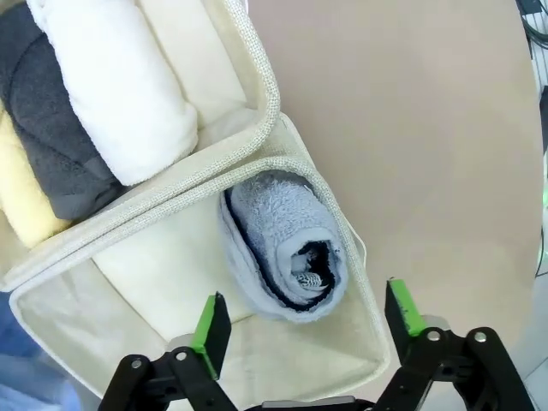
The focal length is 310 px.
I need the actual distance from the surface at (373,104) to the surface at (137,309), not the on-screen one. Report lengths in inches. Looks like 14.3 inches.
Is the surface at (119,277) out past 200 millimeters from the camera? Yes.
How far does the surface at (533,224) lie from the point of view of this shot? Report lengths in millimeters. Its depth is about 354 millimeters.
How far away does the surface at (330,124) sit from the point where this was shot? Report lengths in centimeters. 28.5 centimeters, roughly.
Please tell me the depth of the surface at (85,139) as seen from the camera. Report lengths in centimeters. Looks like 20.2 centimeters.
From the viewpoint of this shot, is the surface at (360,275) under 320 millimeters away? Yes.
